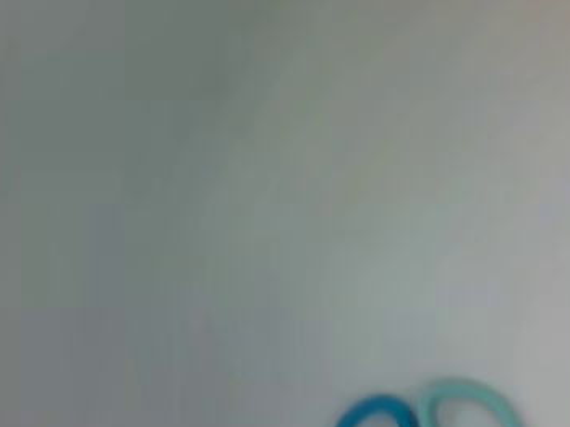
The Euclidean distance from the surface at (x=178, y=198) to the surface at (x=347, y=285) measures 62 mm.
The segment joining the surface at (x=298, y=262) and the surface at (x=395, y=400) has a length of 50 mm.
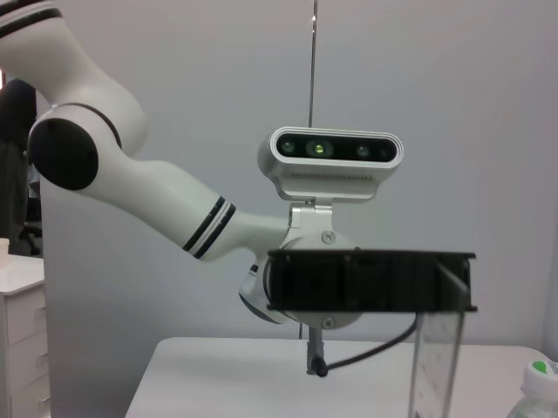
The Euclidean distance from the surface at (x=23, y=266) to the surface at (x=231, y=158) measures 1542 mm.
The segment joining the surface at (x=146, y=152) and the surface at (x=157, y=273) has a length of 188 mm.
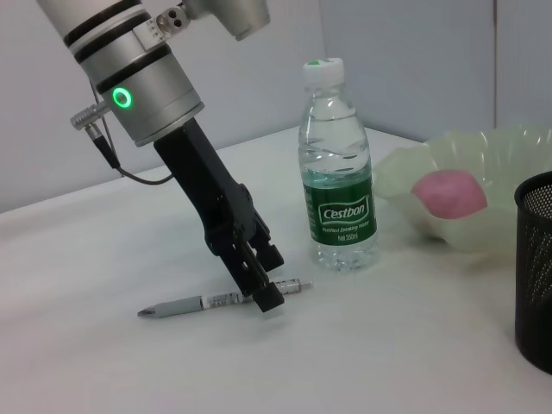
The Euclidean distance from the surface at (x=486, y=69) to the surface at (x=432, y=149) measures 117 mm.
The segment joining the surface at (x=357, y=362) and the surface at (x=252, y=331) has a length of 90 mm.
